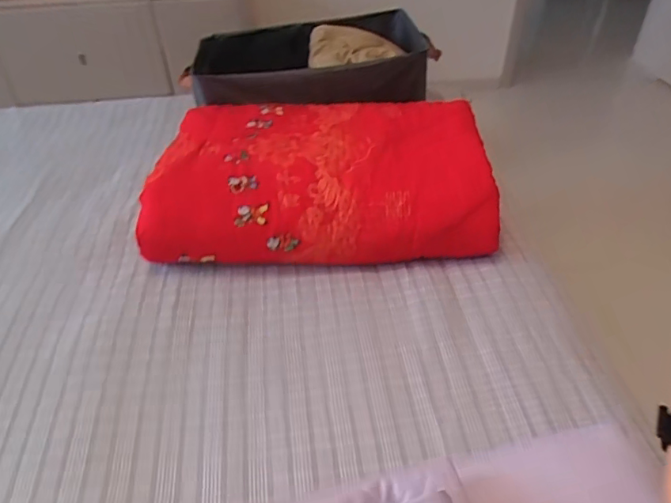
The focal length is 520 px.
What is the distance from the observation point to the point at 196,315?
2.496 ft

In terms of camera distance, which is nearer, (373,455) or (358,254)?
(373,455)

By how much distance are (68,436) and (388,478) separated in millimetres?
404

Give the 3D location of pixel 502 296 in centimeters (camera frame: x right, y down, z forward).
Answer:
(24.8, 6.6, 76.7)

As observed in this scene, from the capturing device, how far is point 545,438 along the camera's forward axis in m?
0.53

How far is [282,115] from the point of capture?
3.168ft

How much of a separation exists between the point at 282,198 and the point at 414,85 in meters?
0.49

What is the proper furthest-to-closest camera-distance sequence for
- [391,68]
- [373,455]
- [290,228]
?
[391,68] → [290,228] → [373,455]

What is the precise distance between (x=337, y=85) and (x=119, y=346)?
63.8cm

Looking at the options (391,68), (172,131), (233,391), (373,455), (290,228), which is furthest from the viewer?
(172,131)

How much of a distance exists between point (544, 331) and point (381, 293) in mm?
235

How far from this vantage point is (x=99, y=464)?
1.970ft

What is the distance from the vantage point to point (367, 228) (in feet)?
2.56

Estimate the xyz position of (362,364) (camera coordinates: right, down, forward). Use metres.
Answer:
(0.035, 0.151, 0.687)

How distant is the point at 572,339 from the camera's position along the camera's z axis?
700 mm

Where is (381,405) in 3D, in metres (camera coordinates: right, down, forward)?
(0.057, 0.191, 0.641)

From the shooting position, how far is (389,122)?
3.108 ft

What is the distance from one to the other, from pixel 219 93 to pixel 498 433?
0.82m

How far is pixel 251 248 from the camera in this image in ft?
2.57

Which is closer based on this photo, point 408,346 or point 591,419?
point 591,419

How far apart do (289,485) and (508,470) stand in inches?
9.38

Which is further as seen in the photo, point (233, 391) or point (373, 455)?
point (233, 391)

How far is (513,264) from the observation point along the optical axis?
80.7 centimetres
